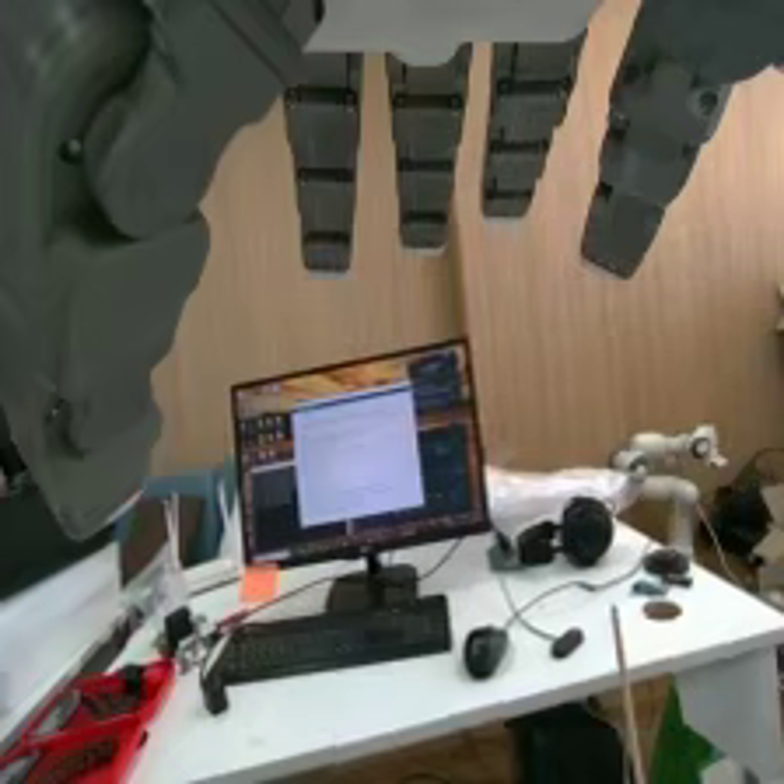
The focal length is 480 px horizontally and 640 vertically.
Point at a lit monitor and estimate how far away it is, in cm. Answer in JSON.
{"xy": [358, 453], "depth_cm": 103.8}
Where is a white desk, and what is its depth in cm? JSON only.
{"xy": [316, 726], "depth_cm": 69.7}
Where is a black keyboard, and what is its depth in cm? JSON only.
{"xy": [334, 642], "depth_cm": 86.7}
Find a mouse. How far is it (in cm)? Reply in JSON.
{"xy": [484, 652], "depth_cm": 73.7}
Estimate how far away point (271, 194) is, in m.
2.651
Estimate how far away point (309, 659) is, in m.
0.828
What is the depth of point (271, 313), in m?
2.659
